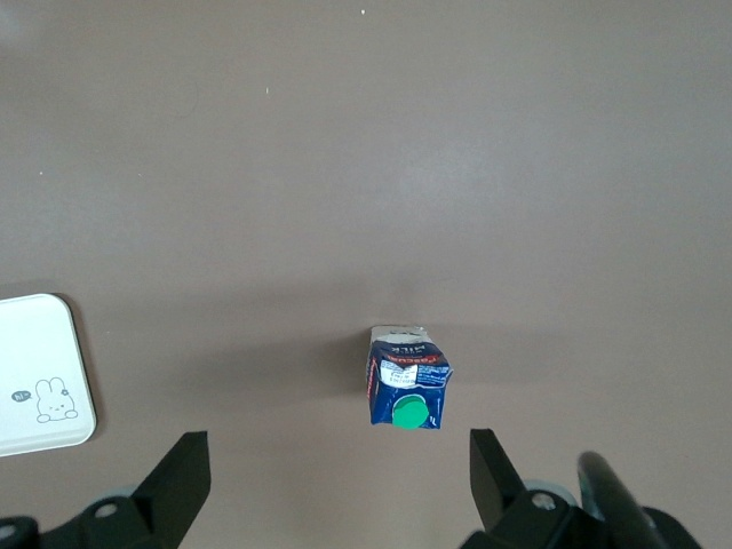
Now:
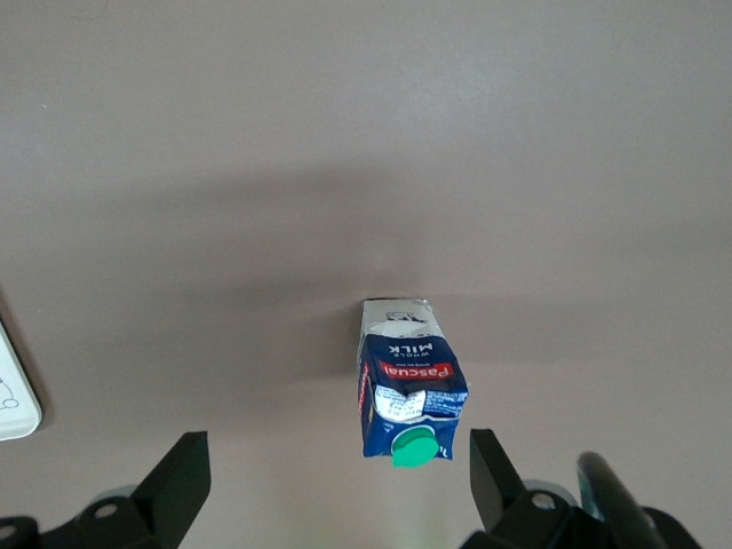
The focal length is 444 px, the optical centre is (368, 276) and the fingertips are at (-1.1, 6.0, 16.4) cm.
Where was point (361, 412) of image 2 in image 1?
[370, 395]
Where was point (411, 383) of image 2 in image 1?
[407, 363]
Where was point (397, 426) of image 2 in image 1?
[396, 391]
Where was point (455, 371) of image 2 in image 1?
[441, 358]
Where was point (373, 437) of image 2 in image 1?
[378, 404]
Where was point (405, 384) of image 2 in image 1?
[403, 365]
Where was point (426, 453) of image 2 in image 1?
[418, 416]
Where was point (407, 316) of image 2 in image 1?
[406, 331]
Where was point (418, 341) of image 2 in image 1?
[413, 345]
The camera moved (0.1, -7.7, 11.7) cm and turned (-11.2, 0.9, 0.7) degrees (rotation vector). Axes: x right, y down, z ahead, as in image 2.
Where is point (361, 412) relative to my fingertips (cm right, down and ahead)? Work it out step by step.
In image 1: (370, 395)
Lens distortion: small
Without the rotation = (370, 395) rotated by (11.2, -0.9, -0.7) degrees = (364, 306)
Parallax in y = 306 − 412 = -106 px
Pixels from centre = 306 − 276 = 30 px
Depth = (focal length × move down − pixels from centre × move ahead) ÷ parallax = (444 × (-7.7) − 30 × 11.7) ÷ (-106) = (-3418.8 − 351) ÷ (-106) = -3769.8 ÷ (-106) = 35.6 cm
Right of the camera = (x − centre x) × depth ÷ focal length = (361 − 368) × 35.6 ÷ 444 = -0.6 cm
Down from the camera = (y − centre y) × depth ÷ focal length = (412 − 276) × 35.6 ÷ 444 = 10.9 cm
Offset = (right, down, depth) − fingertips = (-0.6, 10.9, 35.6) − (-1.1, 6.0, 16.4) = (0.5, 4.9, 19.2) cm
Between the fingers? no
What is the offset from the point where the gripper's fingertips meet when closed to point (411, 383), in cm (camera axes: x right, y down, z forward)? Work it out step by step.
In image 1: (407, 363)
Lens distortion: small
Without the rotation = (407, 363) rotated by (11.2, -0.9, -0.7) degrees = (400, 275)
Parallax in y = 275 − 383 = -108 px
Pixels from centre = 275 − 276 = -1 px
Depth = (focal length × move down − pixels from centre × move ahead) ÷ parallax = (444 × (-7.7) − (-1) × 11.7) ÷ (-108) = (-3418.8 − (-11.7)) ÷ (-108) = -3407.1 ÷ (-108) = 31.5 cm
Right of the camera = (x − centre x) × depth ÷ focal length = (411 − 368) × 31.5 ÷ 444 = 3.1 cm
Down from the camera = (y − centre y) × depth ÷ focal length = (383 − 276) × 31.5 ÷ 444 = 7.6 cm
Offset = (right, down, depth) − fingertips = (3.1, 7.6, 31.5) − (-1.1, 6.0, 16.4) = (4.2, 1.6, 15.1) cm
Between the fingers? no
